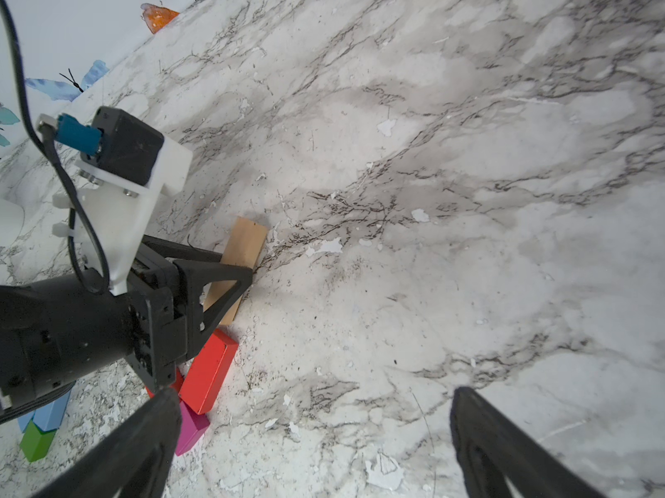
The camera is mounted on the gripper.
TCP to the pink cube near (191, 426), side/vertical/depth components (mm)? Reply in plain English.
=> In the tool frame, the pink cube near (191, 426) is offset from the fingertips by 99 mm to the left, 144 mm down and 84 mm forward.
Distance between end-effector fingertips and the red bar near (209, 370) (mm)? Reply in plain English.
=> From the fingertips, the distance to the red bar near (209, 370) comes to 175 mm.
